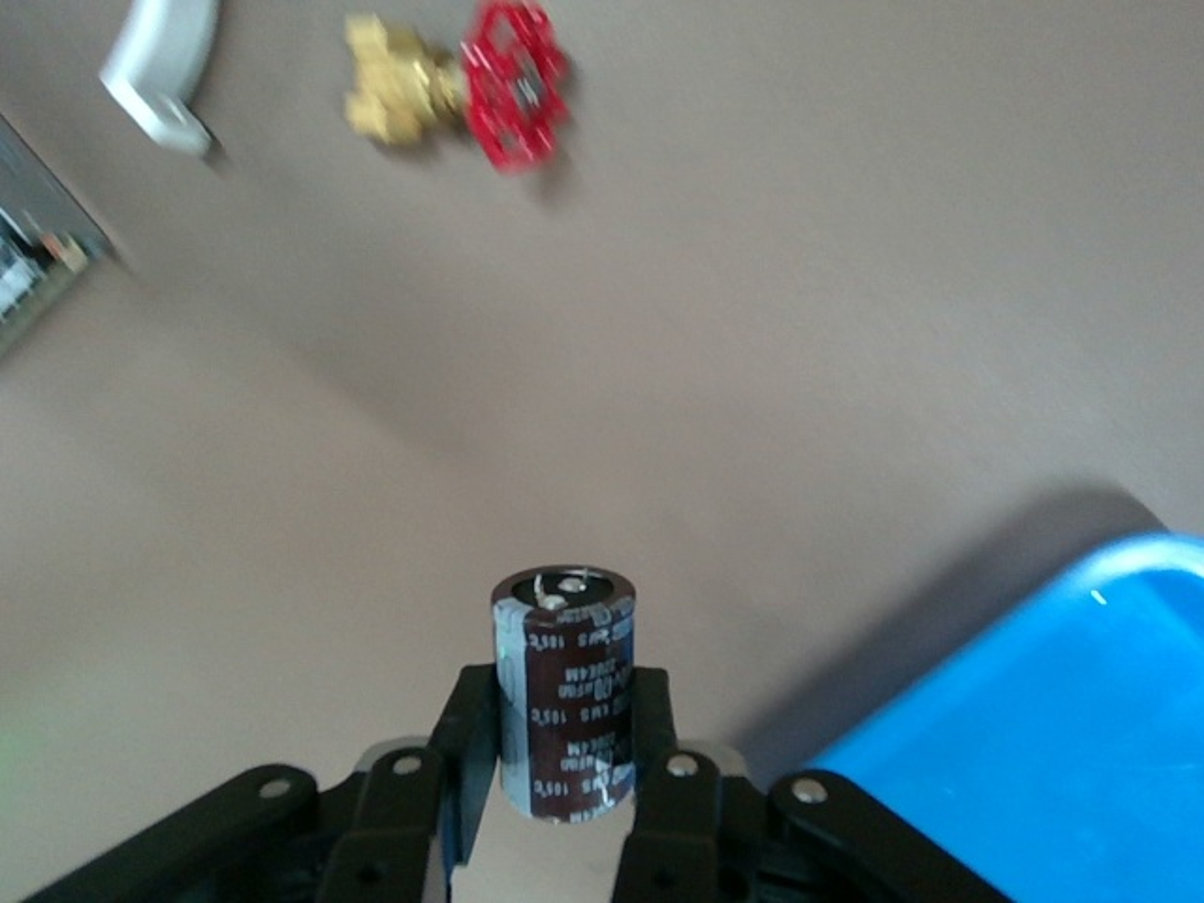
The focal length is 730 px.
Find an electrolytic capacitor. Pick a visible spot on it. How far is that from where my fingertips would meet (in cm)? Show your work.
Where the fingertips would meet: at (562, 735), depth ≈ 16.4 cm
Electrolytic capacitor: at (567, 689), depth ≈ 14.5 cm
Ahead = object depth - fingertip depth = 14.5 - 16.4 = -1.9 cm
Right of the fingertips ≈ 0.2 cm
Down from the fingertips ≈ -1.6 cm
Distance = √(ahead² + right² + down²) = √((-1.9)² + 0.2² + (-1.6)²) = 2.5 cm
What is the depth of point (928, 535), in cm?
29.7
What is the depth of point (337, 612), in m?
0.34
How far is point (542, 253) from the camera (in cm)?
27.8
